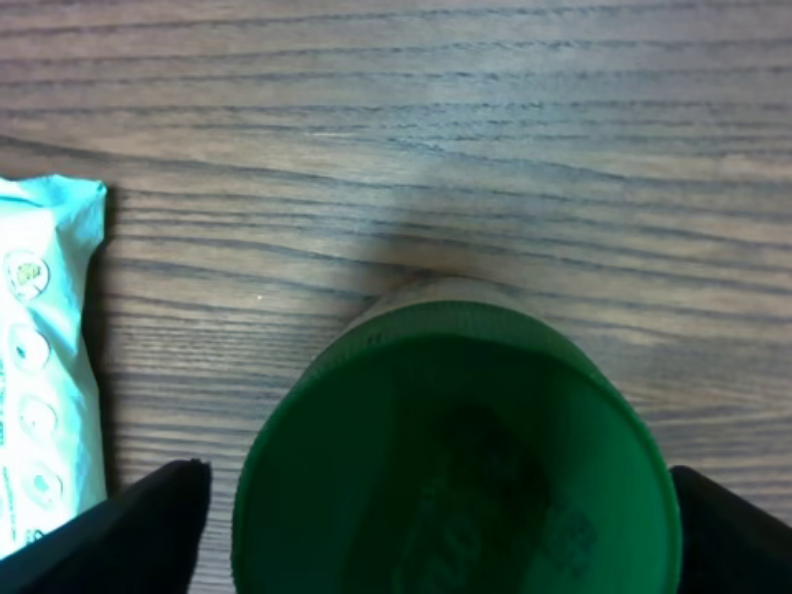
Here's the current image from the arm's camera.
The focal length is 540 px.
### What is the two-direction offset between the gripper axis and the green container at x=456, y=472? [inches]
right: 0.1 inches, up: 0.8 inches

